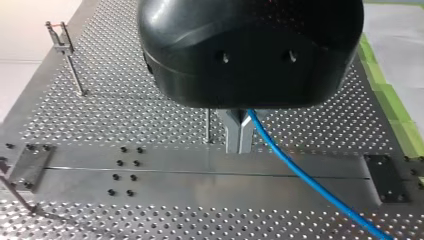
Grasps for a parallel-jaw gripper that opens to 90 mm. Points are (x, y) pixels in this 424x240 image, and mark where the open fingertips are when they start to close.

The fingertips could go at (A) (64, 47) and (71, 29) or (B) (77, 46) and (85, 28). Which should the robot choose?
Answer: A

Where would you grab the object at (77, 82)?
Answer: [[49, 43], [69, 32]]

